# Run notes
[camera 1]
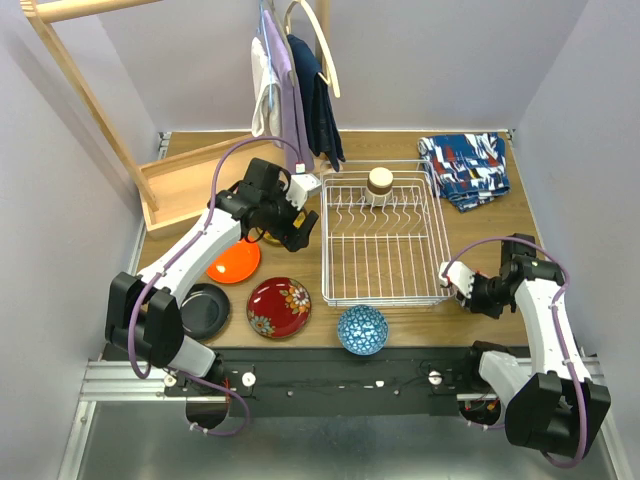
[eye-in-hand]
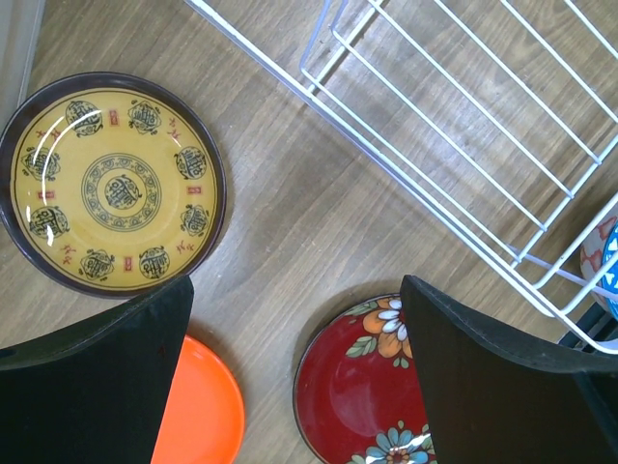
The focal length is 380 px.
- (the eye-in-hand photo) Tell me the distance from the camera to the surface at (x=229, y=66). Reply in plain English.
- The z-distance from the camera to the surface at (x=229, y=66) is 26 cm.
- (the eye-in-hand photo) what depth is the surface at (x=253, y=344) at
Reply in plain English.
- The surface at (x=253, y=344) has a depth from the camera of 30 cm.
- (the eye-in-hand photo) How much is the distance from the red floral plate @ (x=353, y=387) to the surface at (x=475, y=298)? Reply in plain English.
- The vector from the red floral plate @ (x=353, y=387) to the surface at (x=475, y=298) has a length of 12 cm.
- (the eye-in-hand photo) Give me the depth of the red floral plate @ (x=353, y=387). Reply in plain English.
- In camera coordinates, the red floral plate @ (x=353, y=387) has a depth of 30 cm.
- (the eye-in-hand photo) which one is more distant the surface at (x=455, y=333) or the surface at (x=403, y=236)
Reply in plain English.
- Between the surface at (x=403, y=236) and the surface at (x=455, y=333), the one that lies farther from the camera is the surface at (x=403, y=236).
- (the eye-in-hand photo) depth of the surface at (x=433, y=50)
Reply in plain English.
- The scene depth at the surface at (x=433, y=50) is 27 cm.
